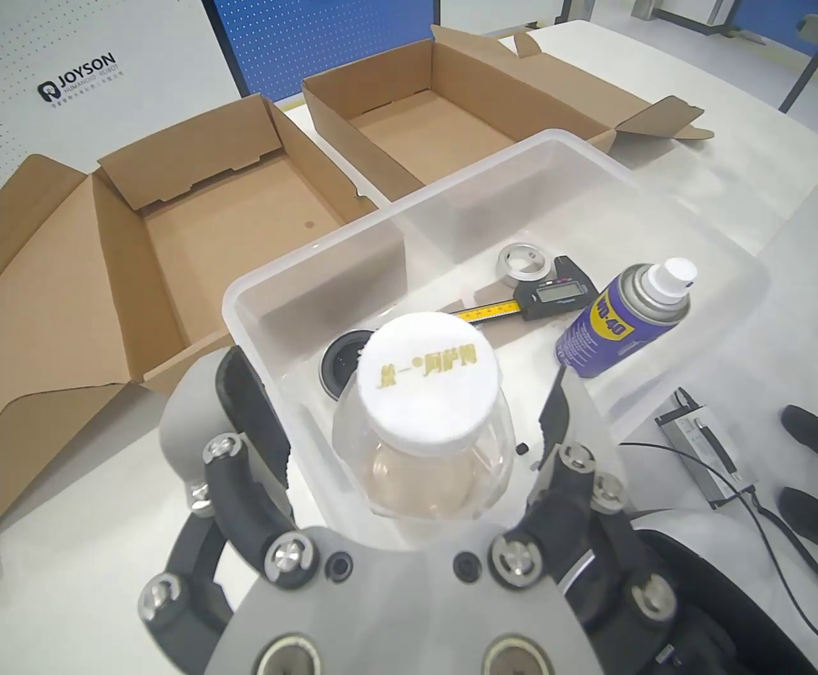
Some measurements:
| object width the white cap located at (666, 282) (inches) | 1 |
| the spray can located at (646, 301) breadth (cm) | 4 |
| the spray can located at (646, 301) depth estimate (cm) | 16 |
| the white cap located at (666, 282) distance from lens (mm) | 157 |
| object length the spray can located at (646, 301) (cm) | 11 |
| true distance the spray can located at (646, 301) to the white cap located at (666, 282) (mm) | 13 |
